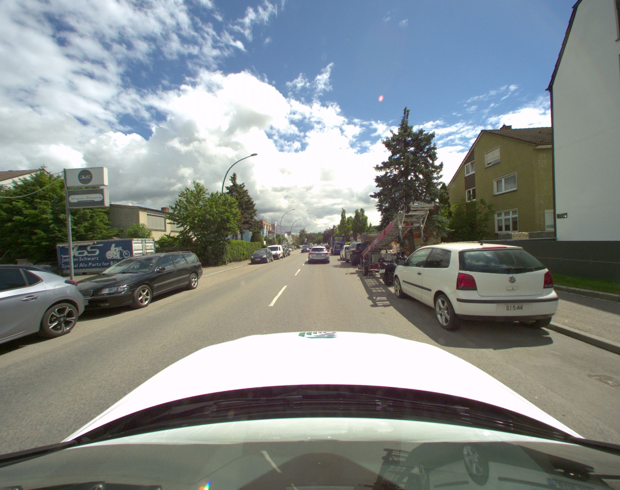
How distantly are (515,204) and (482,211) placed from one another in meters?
3.55

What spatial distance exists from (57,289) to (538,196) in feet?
80.0

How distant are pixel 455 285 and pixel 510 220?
819 inches

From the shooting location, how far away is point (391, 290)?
7.45 m

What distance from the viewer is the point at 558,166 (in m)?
10.6

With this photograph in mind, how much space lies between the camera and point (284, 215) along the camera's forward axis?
5422 centimetres

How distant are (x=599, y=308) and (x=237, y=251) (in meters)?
23.9

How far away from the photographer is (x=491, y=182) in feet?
67.1

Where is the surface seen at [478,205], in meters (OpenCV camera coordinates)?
(13.17, -3.04, 18.63)

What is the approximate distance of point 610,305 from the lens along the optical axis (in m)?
4.51

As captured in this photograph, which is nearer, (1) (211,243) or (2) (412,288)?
(2) (412,288)

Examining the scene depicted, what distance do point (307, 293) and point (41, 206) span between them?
25.9m

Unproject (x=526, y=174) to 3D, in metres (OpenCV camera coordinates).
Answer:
(15.67, -5.03, 17.17)

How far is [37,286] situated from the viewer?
4.08 m

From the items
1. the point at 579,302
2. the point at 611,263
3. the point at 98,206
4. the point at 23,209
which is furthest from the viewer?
the point at 23,209

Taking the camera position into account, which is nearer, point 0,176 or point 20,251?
point 20,251

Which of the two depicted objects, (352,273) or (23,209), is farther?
(23,209)

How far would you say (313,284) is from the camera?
8.98 meters

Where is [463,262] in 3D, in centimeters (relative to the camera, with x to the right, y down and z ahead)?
(246, 31, 381)

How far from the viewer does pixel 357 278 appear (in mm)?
10489

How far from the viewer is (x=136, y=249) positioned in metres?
18.5

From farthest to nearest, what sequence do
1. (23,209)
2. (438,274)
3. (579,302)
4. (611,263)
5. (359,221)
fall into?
1. (359,221)
2. (23,209)
3. (611,263)
4. (579,302)
5. (438,274)

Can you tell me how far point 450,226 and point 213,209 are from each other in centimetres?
2044
